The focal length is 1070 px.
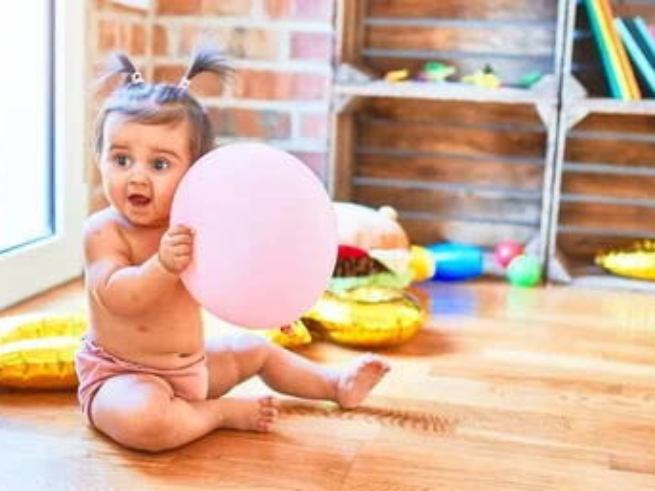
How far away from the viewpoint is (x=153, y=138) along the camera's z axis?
4.28 feet

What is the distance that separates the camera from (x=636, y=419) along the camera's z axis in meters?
1.56

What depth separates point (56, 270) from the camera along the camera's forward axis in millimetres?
2261

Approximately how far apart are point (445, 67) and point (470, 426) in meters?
1.27

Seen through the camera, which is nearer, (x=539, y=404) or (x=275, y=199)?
(x=275, y=199)

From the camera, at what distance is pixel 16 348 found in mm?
1568

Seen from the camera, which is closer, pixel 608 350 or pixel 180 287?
pixel 180 287

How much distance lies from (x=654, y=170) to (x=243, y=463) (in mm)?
1689

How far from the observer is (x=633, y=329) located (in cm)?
209

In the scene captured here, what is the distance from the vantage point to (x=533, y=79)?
252 cm

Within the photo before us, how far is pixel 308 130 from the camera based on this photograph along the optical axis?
269cm

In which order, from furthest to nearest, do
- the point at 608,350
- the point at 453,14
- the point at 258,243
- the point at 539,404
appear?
1. the point at 453,14
2. the point at 608,350
3. the point at 539,404
4. the point at 258,243

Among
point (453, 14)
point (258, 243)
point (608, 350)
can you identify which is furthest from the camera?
point (453, 14)

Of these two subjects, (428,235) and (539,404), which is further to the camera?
(428,235)

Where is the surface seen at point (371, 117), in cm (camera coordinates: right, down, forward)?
(11, -33, 278)

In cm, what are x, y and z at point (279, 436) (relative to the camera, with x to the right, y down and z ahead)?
(-6, 26, 143)

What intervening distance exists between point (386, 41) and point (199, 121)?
1.43 m

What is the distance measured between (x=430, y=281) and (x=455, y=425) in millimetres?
997

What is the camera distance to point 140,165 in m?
1.32

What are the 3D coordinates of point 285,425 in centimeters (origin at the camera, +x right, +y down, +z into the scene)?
(-6, 25, 148)

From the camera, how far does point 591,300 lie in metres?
2.34

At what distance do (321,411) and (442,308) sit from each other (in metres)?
0.72

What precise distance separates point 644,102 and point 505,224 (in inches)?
21.0
